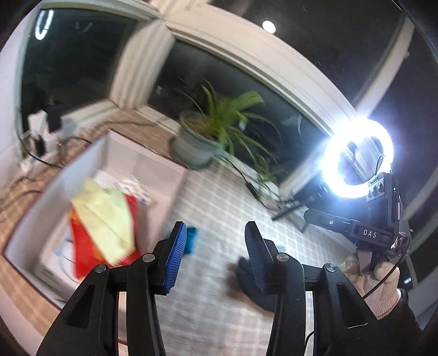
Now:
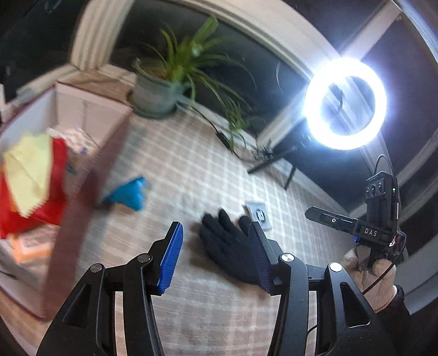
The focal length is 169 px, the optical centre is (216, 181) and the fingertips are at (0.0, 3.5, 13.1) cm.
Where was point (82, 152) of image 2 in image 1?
[141, 203]
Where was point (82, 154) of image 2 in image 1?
[142, 204]
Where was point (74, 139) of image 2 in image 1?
[131, 189]
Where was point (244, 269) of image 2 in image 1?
[267, 299]
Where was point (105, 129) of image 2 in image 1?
[163, 185]
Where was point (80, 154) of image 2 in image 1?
[140, 205]
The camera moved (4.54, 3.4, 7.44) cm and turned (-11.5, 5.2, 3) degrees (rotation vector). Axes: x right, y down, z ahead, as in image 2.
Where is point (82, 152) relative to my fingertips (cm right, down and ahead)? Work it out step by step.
Same point in image 1: (141, 203)
Lens distortion: too large to triangulate
Depth by eye ~ 19.5 cm
Right of the camera ~ -20.3 cm
Down from the camera ~ -4.4 cm
From the fingertips = (right, down, depth) - fingertips = (-20.3, -4.4, 19.5) - (0.0, 3.5, 13.1) = (-20.3, -7.9, 6.4) cm
Between the fingers? no
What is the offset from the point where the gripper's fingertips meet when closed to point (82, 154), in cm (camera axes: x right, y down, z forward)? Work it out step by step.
Same point in image 1: (142, 204)
Lens distortion: too large to triangulate
Depth by eye ~ 19.4 cm
Right of the camera ~ -20.1 cm
Down from the camera ~ -4.1 cm
From the fingertips = (right, down, depth) - fingertips = (-20.1, -4.1, 19.4) - (0.0, 3.5, 13.1) = (-20.1, -7.6, 6.3) cm
Between the fingers? no
